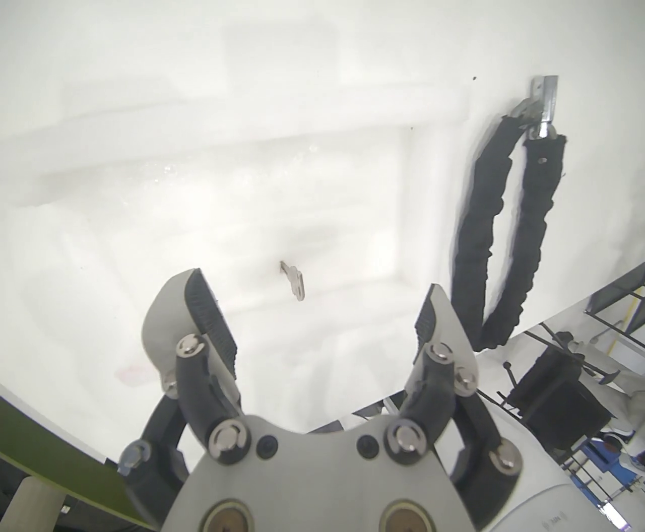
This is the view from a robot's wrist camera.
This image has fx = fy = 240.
- Does the lock at (505,221) lie beyond 20 cm of the camera?
= Yes
- Does the spot at pixel (277,435) lie beyond 14 cm of the camera?
= No
- Does the small silver key at (293,278) lie beyond 8.3 cm of the camera?
= Yes
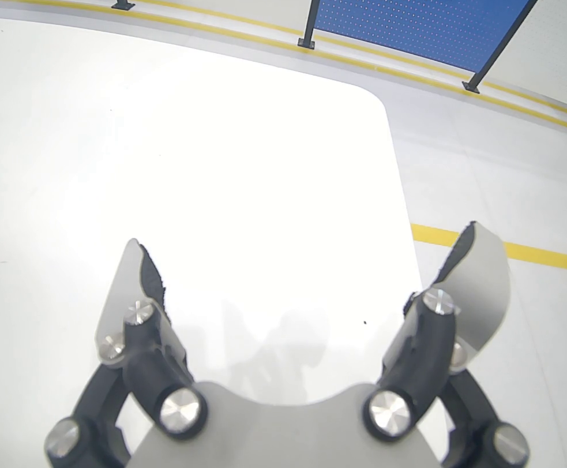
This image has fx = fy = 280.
- Does the spot at pixel (498,33) lie beyond 90 cm of the camera?
= Yes
- Does the spot at pixel (425,262) lie beyond 90 cm of the camera?
= Yes
- Does the spot at pixel (555,301) lie beyond 90 cm of the camera?
= Yes
